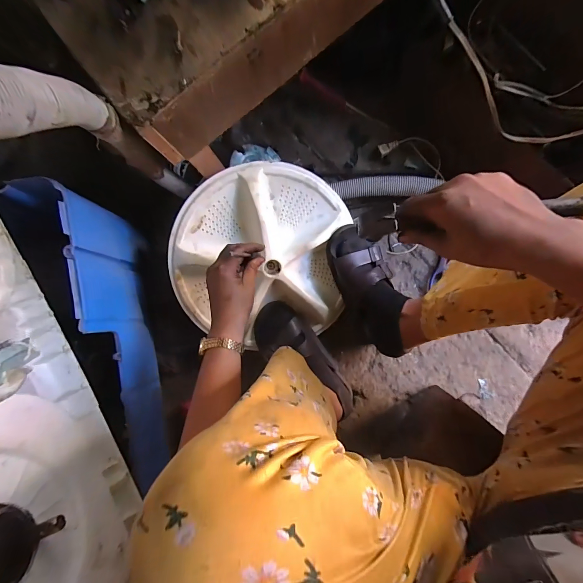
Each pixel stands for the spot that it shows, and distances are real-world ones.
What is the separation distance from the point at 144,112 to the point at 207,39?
0.360ft

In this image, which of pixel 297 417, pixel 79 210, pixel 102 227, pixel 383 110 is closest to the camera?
pixel 297 417

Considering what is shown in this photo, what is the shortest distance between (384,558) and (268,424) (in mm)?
107

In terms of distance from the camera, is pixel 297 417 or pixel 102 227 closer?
pixel 297 417

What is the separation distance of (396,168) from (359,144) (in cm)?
9.2

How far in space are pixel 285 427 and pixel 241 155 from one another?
1.770 ft

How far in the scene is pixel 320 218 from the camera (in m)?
0.59

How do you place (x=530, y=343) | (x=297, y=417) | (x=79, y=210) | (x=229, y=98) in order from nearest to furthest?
(x=297, y=417) → (x=229, y=98) → (x=79, y=210) → (x=530, y=343)

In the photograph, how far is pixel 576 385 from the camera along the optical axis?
323mm

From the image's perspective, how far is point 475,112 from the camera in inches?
22.70

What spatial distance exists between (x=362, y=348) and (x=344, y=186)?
32.3cm

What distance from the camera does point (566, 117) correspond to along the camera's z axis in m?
0.51

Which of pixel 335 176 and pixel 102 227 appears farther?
pixel 335 176

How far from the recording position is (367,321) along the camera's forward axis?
0.59 meters

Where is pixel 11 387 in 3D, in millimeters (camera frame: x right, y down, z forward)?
(-175, 60, 199)

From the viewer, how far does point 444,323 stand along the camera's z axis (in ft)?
1.49

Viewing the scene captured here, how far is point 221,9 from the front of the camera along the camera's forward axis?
1.186 ft

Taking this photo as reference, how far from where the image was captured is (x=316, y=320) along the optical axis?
0.64m

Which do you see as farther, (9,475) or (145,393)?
(145,393)

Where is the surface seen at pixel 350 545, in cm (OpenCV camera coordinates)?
(3.3, 14.3, 18.0)

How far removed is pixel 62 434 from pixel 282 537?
37.9 centimetres

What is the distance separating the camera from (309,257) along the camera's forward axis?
612mm

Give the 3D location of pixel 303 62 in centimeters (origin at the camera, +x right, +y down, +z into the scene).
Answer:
(1.7, -32.1, 44.9)
